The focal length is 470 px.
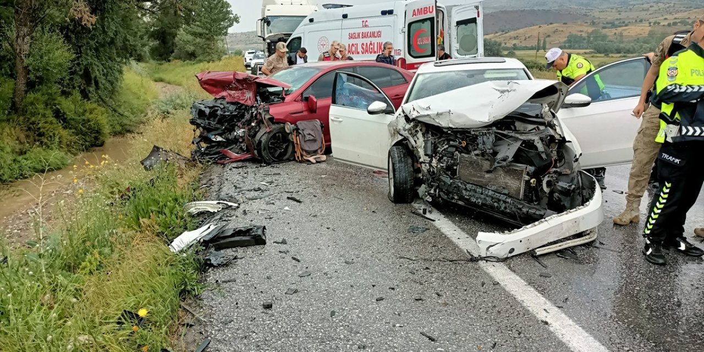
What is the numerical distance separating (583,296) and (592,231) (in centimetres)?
98

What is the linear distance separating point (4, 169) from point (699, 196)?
44.9 feet

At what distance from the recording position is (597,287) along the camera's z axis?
3.33 m

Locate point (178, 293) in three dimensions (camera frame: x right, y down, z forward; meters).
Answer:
(-1.25, 0.85, 3.40)

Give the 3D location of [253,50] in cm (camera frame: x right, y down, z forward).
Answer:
(-915, -1172, 4397)

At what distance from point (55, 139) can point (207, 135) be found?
25.7ft

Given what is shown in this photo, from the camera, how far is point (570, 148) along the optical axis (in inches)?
168

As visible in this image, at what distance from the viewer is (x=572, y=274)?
3533mm

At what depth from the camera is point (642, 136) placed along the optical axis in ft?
14.1

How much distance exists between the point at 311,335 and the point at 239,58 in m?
44.6

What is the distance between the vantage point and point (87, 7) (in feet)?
39.8

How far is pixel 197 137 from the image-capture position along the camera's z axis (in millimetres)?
7969

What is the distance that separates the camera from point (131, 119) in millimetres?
17297

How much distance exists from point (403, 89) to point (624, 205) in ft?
14.8

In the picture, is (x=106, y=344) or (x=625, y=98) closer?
(x=106, y=344)

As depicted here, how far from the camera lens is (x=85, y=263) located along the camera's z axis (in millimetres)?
3963

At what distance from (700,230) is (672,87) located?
1.69 meters

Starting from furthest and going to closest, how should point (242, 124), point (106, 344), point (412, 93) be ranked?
point (242, 124)
point (412, 93)
point (106, 344)

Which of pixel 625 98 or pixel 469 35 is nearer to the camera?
pixel 625 98

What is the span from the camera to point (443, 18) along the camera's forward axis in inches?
481

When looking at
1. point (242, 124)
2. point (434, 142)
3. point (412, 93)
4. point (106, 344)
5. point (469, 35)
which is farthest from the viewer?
point (469, 35)

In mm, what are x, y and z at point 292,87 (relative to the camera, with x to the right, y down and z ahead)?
(-1020, -1519, 8062)

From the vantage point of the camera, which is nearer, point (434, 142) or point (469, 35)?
point (434, 142)
